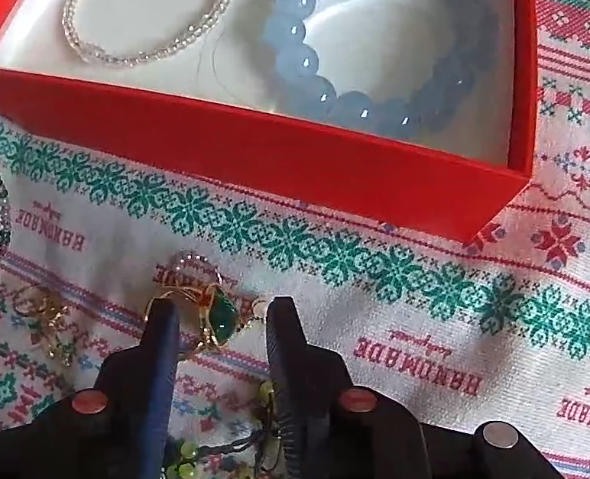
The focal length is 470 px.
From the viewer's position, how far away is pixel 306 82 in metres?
0.12

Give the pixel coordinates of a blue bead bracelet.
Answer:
(383,37)

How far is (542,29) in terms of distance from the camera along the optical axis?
0.16 m

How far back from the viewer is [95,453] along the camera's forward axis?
0.07 metres

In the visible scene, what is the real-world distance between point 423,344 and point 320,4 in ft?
0.34

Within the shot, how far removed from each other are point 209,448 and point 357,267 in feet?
0.24

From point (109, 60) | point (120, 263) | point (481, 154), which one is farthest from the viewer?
point (120, 263)

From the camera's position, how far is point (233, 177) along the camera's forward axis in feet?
0.48

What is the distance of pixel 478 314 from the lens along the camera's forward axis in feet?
0.45

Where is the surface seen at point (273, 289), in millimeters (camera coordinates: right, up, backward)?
(-7, -16, -147)

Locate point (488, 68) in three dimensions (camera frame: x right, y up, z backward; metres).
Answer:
(0.054, 0.044, -0.114)

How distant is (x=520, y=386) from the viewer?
127 millimetres

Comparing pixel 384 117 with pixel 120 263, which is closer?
pixel 384 117

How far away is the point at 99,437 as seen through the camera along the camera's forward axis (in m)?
0.07

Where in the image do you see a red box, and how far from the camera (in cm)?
[222,144], 12.2 cm

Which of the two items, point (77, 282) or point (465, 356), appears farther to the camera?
point (77, 282)

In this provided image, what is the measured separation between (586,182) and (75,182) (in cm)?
18.4

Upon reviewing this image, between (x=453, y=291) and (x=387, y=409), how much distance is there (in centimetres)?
6.5

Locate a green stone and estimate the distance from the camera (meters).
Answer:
[217, 316], 0.147 meters

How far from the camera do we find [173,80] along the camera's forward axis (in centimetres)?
13.0
